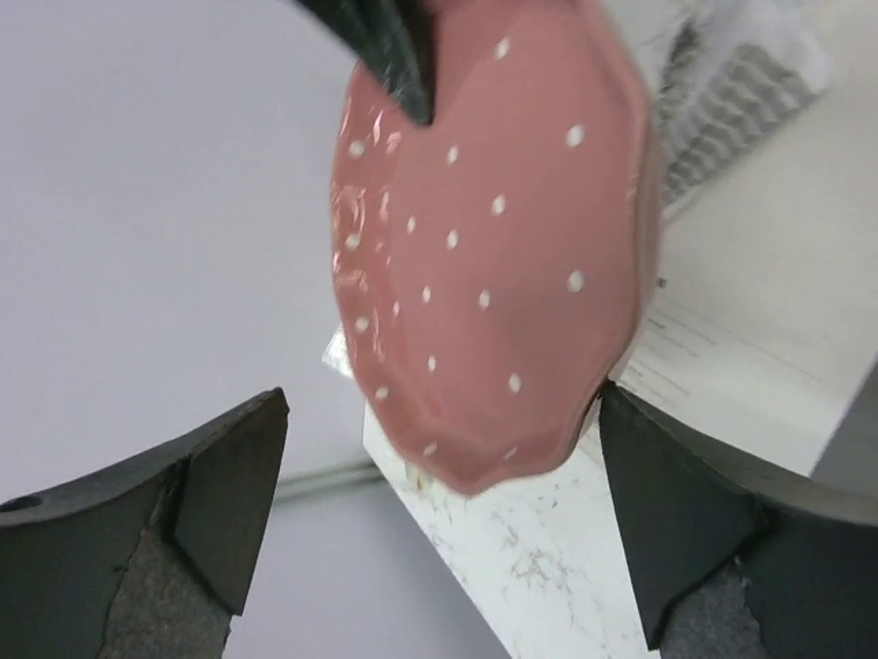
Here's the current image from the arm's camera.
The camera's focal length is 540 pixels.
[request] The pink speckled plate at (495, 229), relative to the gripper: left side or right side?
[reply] right
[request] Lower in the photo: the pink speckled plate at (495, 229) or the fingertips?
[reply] the fingertips
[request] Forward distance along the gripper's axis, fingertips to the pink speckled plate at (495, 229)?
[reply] roughly 7.2cm
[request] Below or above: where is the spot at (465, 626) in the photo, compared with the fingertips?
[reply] below
